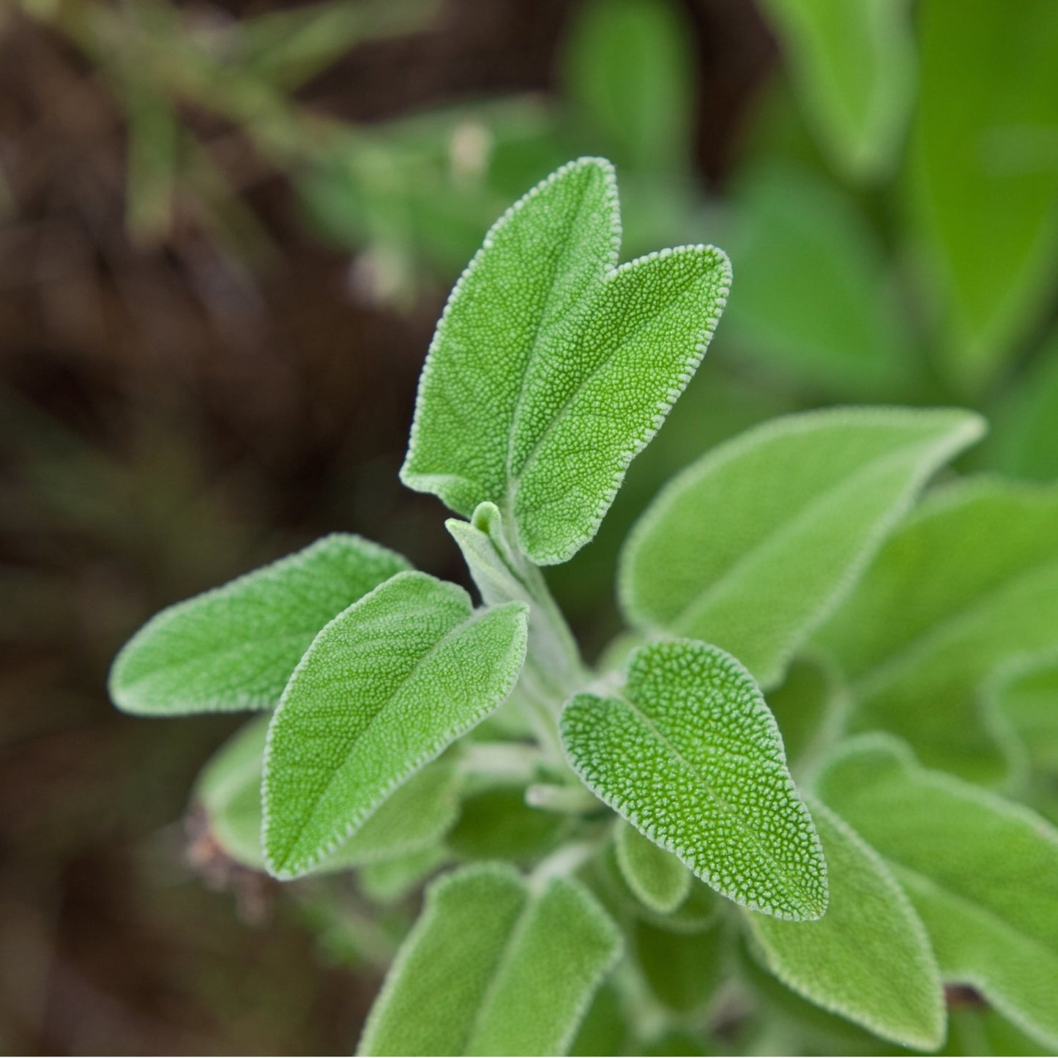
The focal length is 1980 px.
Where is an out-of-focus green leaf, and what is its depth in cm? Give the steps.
Pixel: (781, 526)
Edge pixels: (635, 624), (965, 411)
Size in the image = sqrt((965 - 635)^2 + (624 - 411)^2) = 393 px
Physical size: about 3.9 cm
Depth = focal length * physical size / size in the image = 1980 * 3.9 / 393 = 19.6 cm
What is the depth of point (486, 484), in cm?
16.8
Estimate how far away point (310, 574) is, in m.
0.17
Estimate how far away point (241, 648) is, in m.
0.17
